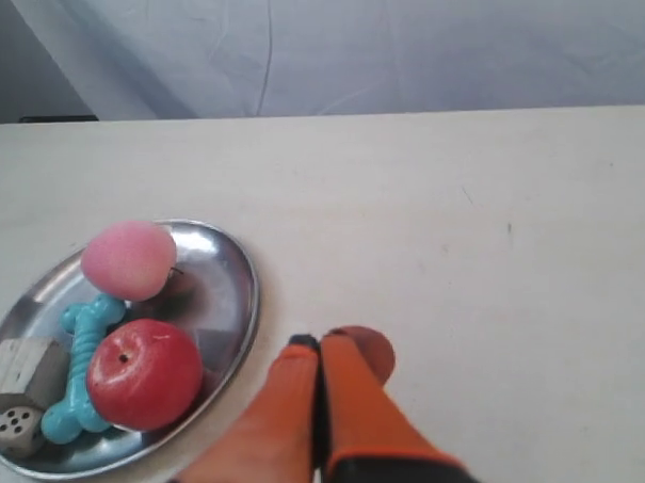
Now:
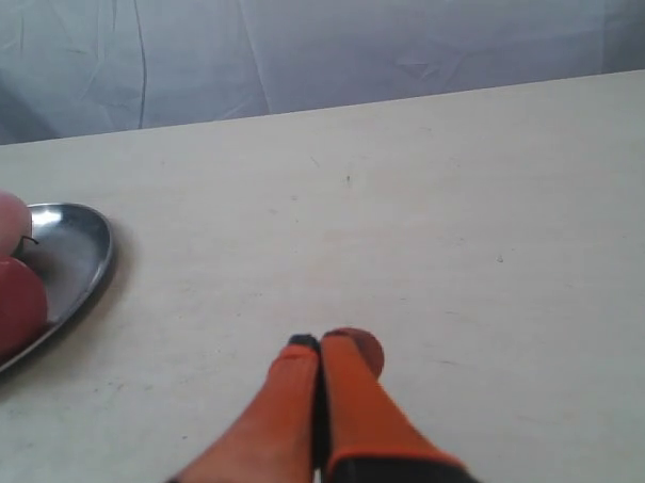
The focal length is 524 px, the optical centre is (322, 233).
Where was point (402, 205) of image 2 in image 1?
[578, 281]
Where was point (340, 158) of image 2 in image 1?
[496, 194]
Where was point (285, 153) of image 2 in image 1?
[429, 176]
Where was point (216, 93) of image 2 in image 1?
[344, 70]
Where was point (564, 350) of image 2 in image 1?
out of view
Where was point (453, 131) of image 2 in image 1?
[639, 171]
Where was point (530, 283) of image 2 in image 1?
out of view
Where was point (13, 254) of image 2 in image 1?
[161, 285]
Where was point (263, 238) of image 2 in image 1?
[413, 302]
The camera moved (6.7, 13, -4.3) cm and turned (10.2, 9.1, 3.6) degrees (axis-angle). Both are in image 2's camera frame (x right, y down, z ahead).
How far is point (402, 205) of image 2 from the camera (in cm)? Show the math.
Match in image 1: (578, 281)
Lens distortion: small
With the camera's turn undone = (578, 281) rotated by (-10.2, -9.1, -3.6) degrees = (492, 358)
Disparity in y = 358 - 205 = 153 px
Pixels from centre = 358 - 233 = 125 px
Depth = (focal length * move down - pixels from centre * move ahead) / disparity = (524 * 13 - 125 * (-4.3)) / 153 = (6812 - (-537.5)) / 153 = 7349.5 / 153 = 48.0 cm
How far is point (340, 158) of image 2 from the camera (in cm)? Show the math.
Match in image 1: (496, 194)
Lens distortion: small
With the camera's turn undone = (496, 194) rotated by (-10.2, -9.1, -3.6) degrees = (408, 279)
Disparity in y = 279 - 158 = 121 px
Pixels from centre = 279 - 233 = 46 px
Depth = (focal length * move down - pixels from centre * move ahead) / disparity = (524 * 13 - 46 * (-4.3)) / 121 = (6812 - (-197.8)) / 121 = 7009.8 / 121 = 57.9 cm
